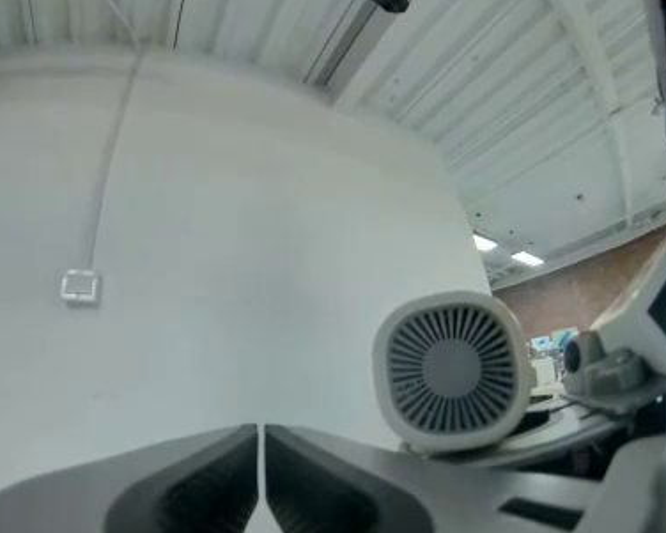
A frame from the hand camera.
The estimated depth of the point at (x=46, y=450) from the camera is 29 cm.
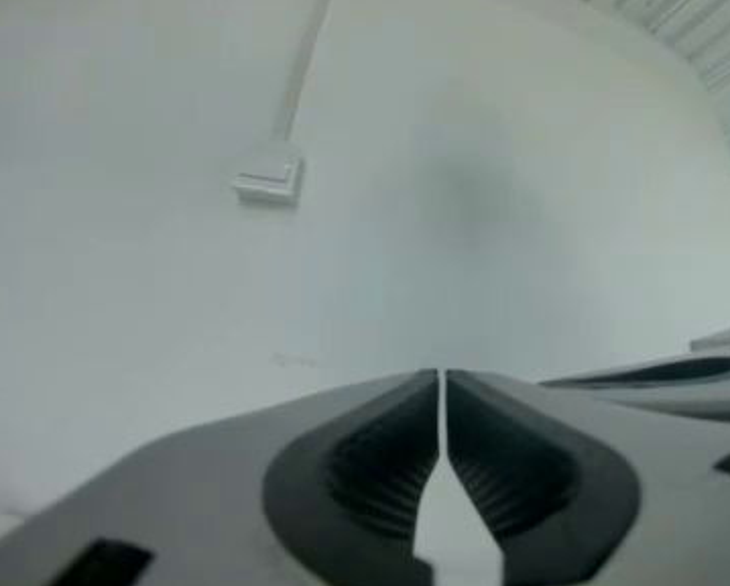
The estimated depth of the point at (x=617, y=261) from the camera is 54 cm.
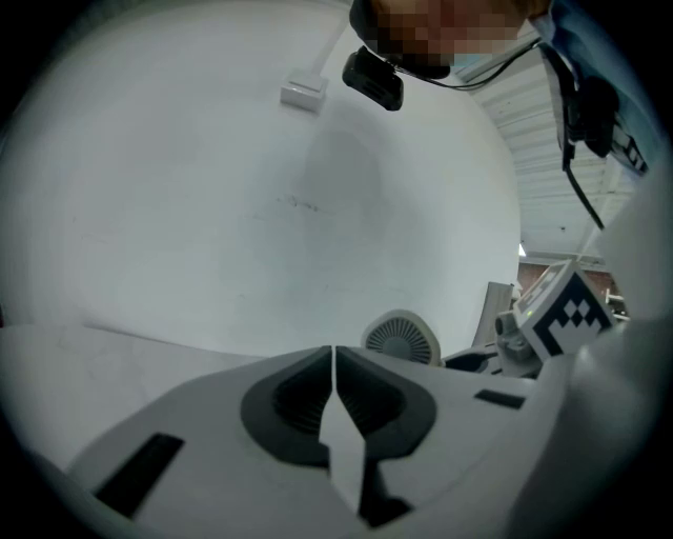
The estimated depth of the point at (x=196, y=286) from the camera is 23 cm.
